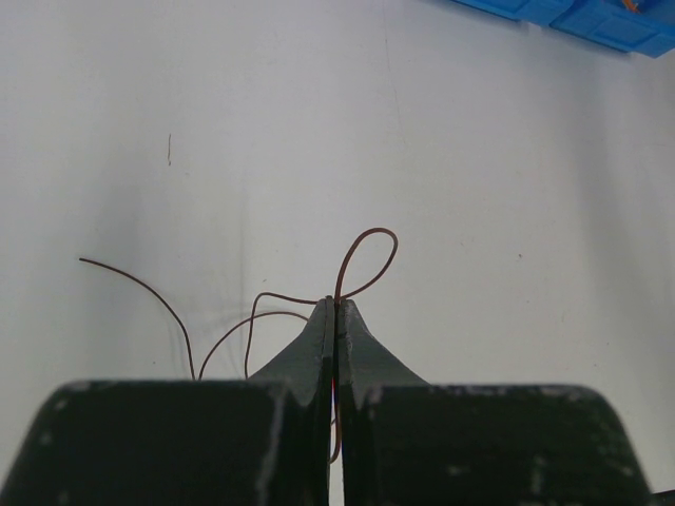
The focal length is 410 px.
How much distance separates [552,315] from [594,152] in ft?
0.662

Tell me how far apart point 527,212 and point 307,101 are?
24.8cm

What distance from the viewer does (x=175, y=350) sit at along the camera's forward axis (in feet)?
0.971

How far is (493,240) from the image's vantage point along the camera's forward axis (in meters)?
0.403

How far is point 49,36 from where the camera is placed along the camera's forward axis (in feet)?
0.961

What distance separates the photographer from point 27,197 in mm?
276

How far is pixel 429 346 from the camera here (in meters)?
0.366

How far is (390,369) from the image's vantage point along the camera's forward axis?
84 mm

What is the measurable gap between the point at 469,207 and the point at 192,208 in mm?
253

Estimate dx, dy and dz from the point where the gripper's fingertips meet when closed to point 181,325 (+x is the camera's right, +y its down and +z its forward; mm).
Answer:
(-114, 32, 149)

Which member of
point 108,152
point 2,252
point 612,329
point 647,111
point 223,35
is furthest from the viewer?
point 647,111

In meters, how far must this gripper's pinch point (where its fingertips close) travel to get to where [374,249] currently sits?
0.213

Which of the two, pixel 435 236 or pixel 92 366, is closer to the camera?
pixel 92 366

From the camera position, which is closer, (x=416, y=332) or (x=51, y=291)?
(x=51, y=291)

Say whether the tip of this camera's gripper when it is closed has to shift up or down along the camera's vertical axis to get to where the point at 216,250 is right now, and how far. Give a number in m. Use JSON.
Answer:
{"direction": "up", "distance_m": 0.022}

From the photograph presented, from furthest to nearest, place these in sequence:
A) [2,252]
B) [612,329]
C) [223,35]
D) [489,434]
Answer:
[612,329] > [223,35] > [2,252] > [489,434]

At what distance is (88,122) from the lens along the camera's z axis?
0.295m

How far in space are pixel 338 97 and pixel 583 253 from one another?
0.309 metres

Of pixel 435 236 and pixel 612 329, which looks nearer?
pixel 435 236

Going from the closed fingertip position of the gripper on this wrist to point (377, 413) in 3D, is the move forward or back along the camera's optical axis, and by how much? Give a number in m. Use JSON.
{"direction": "back", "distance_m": 0.113}

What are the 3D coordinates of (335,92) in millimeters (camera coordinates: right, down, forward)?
(-5, -146, 365)

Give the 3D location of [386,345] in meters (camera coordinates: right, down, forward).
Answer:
(0.039, 0.076, 0.352)

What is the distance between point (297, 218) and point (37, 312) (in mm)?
192

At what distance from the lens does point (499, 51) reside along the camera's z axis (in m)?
0.438

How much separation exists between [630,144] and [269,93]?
17.04 inches

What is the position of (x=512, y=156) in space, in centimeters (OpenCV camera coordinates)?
(17.7, -10.3, 42.5)

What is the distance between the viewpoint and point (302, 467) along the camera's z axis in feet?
0.183
